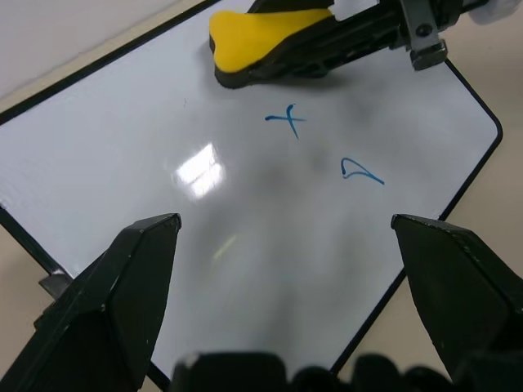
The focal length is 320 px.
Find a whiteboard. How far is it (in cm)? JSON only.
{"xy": [288, 259], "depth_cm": 16.7}
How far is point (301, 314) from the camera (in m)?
0.164
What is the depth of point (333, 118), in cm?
19.2
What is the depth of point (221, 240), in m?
0.158
